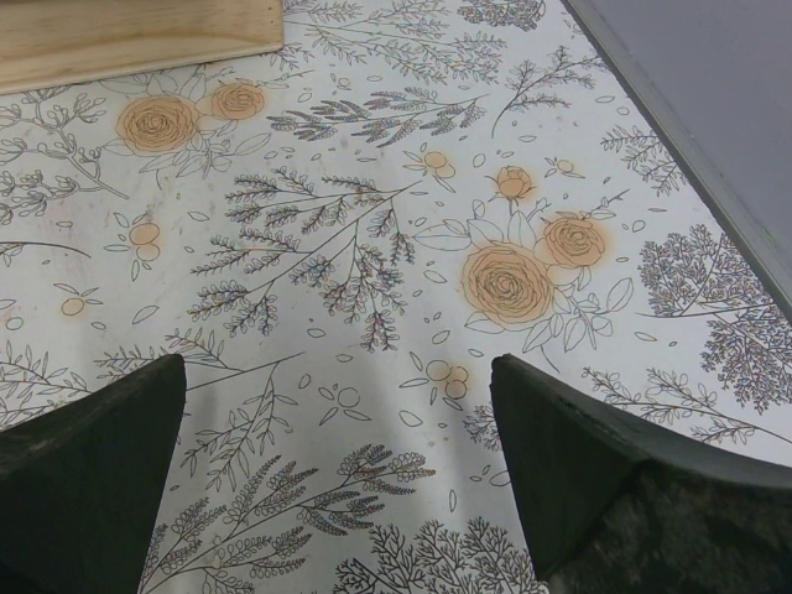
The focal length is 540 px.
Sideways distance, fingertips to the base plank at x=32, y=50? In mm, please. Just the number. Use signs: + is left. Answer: 144
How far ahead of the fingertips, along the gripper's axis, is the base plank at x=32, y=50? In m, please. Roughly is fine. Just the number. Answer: 0.17
